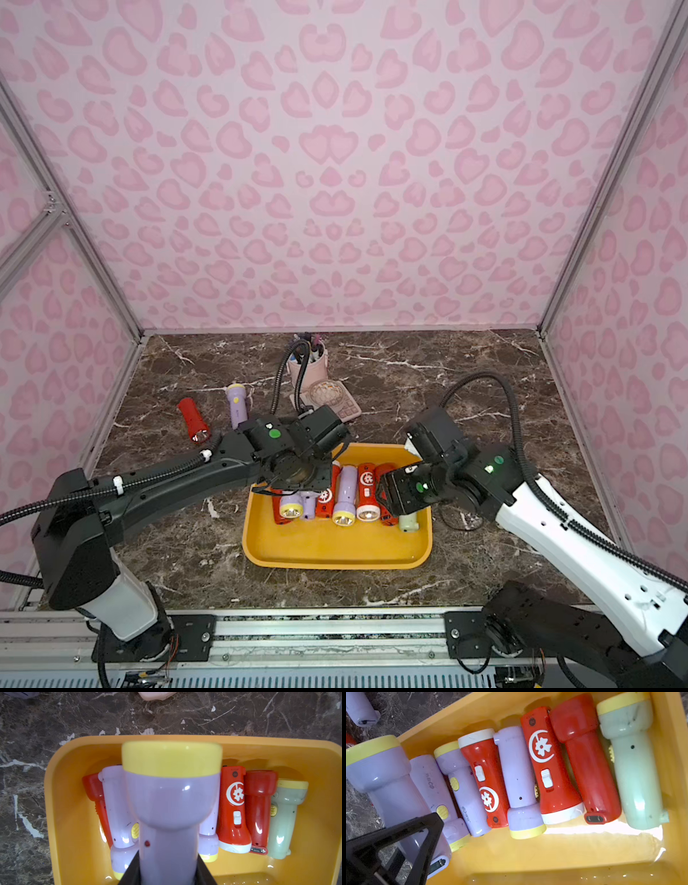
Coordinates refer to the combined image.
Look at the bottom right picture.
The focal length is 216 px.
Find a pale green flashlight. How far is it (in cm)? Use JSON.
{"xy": [631, 767], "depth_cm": 19.9}
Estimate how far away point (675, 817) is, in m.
0.21
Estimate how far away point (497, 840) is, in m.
0.31
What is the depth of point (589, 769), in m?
0.21
